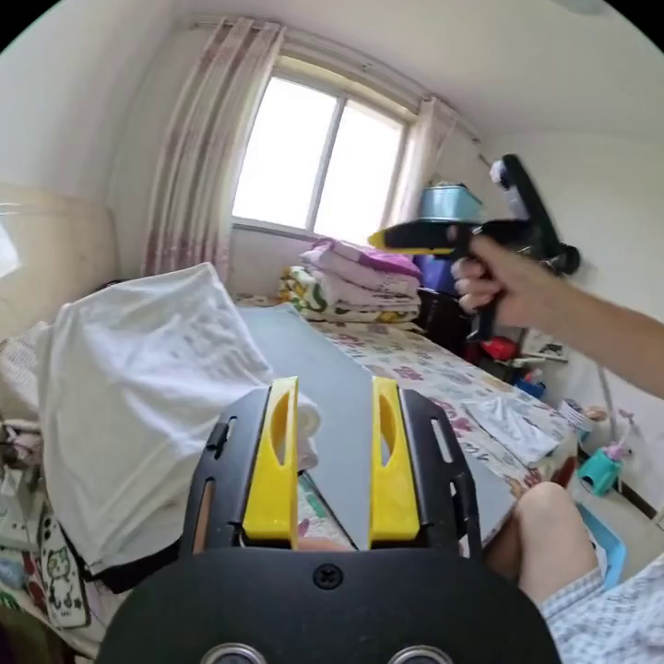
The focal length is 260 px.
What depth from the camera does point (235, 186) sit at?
186.1 cm

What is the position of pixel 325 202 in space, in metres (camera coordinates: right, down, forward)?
(-0.069, -1.299, 2.460)

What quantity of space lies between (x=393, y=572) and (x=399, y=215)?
113.77 inches

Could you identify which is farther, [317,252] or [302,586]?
[317,252]

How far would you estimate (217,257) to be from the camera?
6.149ft

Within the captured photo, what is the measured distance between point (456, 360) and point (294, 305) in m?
1.186

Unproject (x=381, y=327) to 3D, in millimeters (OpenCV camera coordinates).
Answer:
(361, -34, 1887)

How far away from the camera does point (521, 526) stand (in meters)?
0.470

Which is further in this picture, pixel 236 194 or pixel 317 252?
pixel 236 194

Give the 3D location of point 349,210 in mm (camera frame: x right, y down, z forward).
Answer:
(174, -1274, 2596)

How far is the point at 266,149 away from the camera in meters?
2.028

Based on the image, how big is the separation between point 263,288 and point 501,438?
2059 millimetres

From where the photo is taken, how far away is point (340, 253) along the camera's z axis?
1.666 m

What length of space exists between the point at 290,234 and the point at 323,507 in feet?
7.143

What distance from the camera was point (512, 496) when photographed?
53.1cm

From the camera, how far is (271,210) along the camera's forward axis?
7.437ft

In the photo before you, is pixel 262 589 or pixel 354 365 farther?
pixel 354 365

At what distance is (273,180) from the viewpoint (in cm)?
216.6

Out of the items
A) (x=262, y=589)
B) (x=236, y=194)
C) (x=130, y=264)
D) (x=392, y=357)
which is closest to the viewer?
(x=262, y=589)

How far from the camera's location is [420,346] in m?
1.734

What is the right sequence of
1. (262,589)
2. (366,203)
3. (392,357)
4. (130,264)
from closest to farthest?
(262,589)
(392,357)
(130,264)
(366,203)

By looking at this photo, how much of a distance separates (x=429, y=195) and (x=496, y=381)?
6.446 ft

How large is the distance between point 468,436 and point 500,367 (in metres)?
1.677
